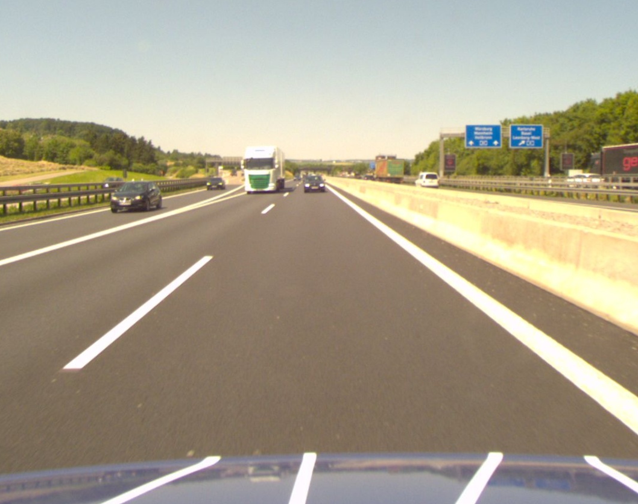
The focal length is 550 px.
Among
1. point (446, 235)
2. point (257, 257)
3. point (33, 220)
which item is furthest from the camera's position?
point (33, 220)

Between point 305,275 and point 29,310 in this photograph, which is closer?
point 29,310

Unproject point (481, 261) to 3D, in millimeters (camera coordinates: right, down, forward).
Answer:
(2722, 119, 9458)

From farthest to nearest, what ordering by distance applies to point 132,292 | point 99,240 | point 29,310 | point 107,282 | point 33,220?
point 33,220
point 99,240
point 107,282
point 132,292
point 29,310

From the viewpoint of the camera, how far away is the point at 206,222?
19.1 meters

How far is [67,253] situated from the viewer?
40.3 ft

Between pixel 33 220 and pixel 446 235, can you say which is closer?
pixel 446 235

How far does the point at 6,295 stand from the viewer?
8118mm

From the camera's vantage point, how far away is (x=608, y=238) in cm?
871

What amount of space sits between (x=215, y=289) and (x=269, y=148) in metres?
38.9

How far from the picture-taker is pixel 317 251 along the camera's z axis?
11.8m

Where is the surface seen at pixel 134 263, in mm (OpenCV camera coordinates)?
(-3625, 190, 10707)

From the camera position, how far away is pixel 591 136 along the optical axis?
78.8m

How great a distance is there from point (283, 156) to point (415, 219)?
41003mm

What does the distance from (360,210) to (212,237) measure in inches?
381

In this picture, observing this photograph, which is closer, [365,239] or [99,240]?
[365,239]

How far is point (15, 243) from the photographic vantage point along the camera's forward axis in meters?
14.5

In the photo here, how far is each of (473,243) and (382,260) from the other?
1.72 m

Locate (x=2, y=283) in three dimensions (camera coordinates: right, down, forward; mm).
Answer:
(-5274, 489, 9154)

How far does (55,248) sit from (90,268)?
399cm

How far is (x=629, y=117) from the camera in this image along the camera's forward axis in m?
74.1

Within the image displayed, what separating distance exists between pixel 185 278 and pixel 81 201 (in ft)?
80.4

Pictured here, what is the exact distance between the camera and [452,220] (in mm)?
11947
